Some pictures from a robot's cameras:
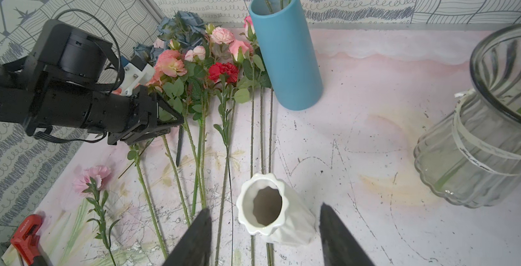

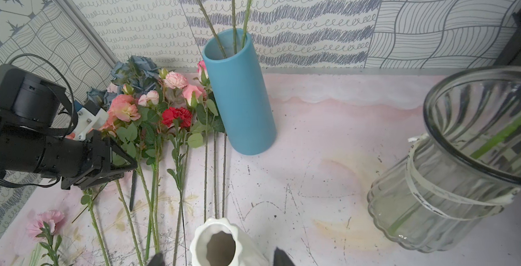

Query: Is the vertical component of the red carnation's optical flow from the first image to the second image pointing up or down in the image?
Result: down
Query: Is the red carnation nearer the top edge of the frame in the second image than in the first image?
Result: no
